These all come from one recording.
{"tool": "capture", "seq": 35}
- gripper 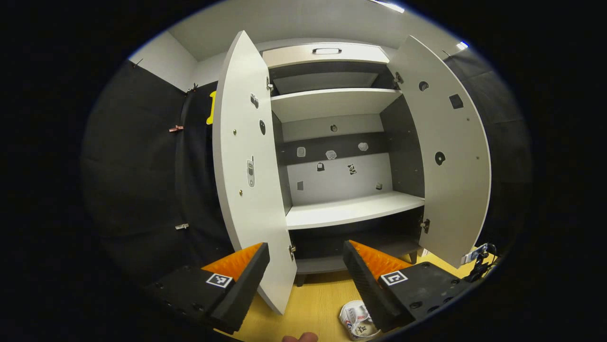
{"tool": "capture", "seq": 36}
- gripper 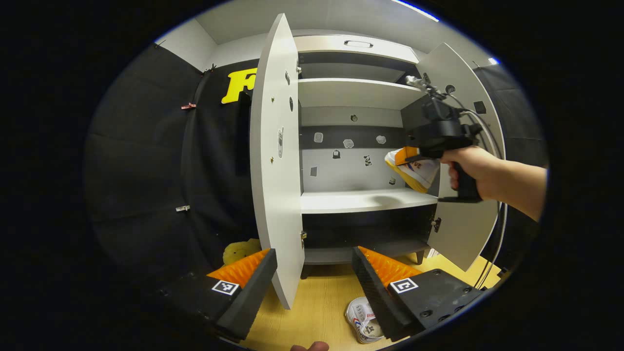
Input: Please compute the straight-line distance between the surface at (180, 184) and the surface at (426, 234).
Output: ~50.4 in
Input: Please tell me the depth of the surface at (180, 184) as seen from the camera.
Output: The surface at (180, 184) sits about 27.4 in away.
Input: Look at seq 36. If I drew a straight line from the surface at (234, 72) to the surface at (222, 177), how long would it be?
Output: They're about 33.1 in apart.
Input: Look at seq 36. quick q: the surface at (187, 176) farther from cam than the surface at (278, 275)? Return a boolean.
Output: True
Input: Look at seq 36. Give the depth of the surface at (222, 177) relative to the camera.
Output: Depth: 32.1 in.
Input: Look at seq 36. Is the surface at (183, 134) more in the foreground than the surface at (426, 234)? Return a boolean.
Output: False
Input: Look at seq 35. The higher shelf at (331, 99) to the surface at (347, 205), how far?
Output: About 17.8 in.
